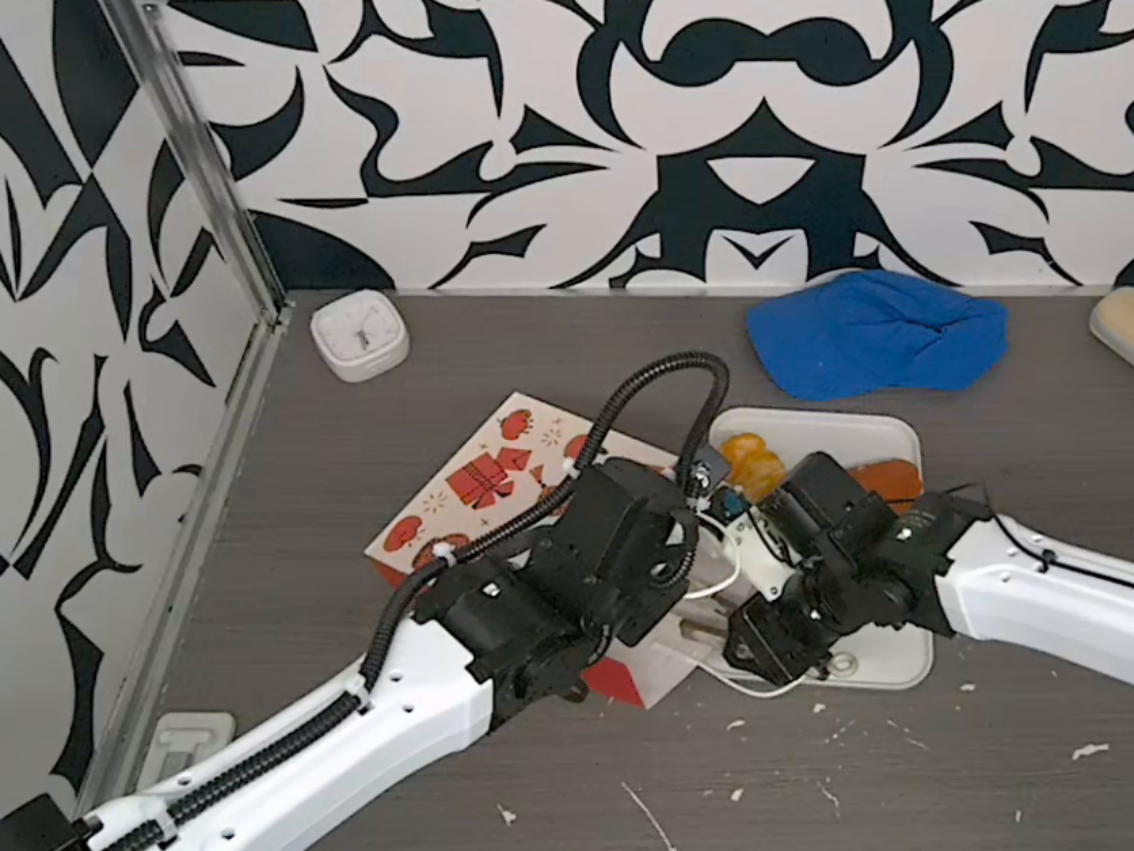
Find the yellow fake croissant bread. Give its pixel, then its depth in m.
(749, 456), 1.027 m
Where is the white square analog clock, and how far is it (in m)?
(362, 337), 1.143 m
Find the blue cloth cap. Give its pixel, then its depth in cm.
(866, 329), 115.0 cm
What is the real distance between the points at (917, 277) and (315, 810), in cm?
96.6
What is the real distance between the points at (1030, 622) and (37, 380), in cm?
81.3
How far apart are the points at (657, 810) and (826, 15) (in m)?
0.75
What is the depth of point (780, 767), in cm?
87.4
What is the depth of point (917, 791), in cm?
86.9
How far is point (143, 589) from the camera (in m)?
1.03
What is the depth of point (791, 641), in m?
0.77
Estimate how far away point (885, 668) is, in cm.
92.2
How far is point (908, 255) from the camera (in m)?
1.25
